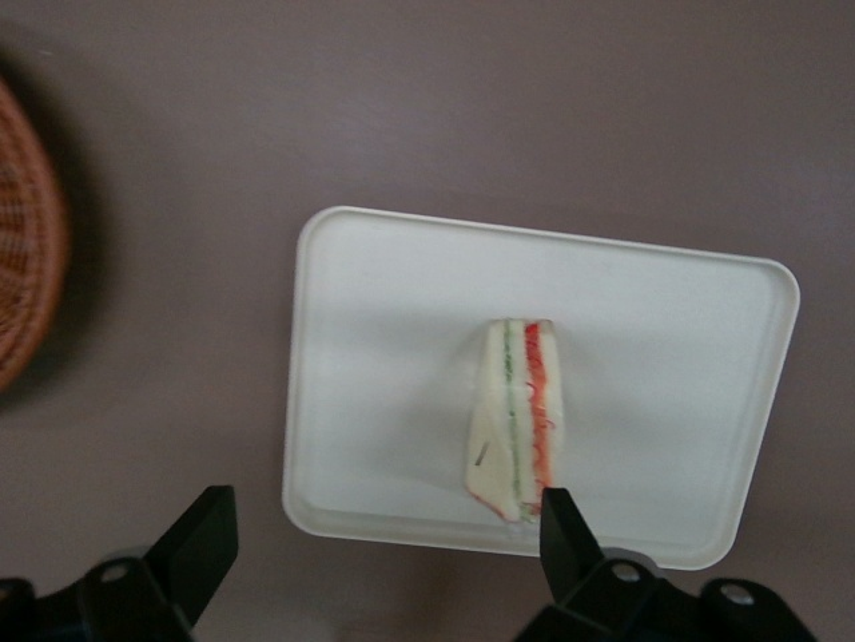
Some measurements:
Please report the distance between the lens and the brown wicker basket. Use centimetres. 32.2 cm.
